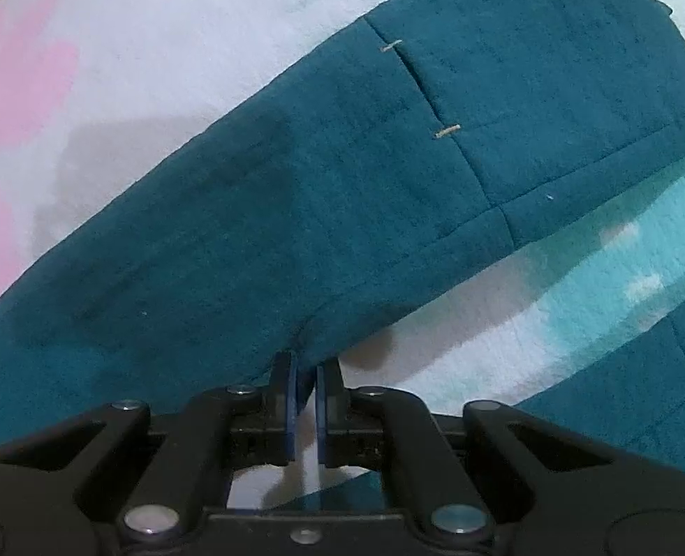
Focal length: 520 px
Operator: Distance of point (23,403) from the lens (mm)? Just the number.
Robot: 157
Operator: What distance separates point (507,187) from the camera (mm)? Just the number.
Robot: 145
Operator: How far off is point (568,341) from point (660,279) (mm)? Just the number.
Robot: 39
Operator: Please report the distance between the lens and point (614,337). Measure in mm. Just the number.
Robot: 148
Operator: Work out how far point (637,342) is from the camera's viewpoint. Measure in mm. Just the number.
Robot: 145
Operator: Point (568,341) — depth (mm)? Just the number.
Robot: 152
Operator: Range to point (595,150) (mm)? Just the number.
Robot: 140
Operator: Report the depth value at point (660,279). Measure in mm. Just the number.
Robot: 149
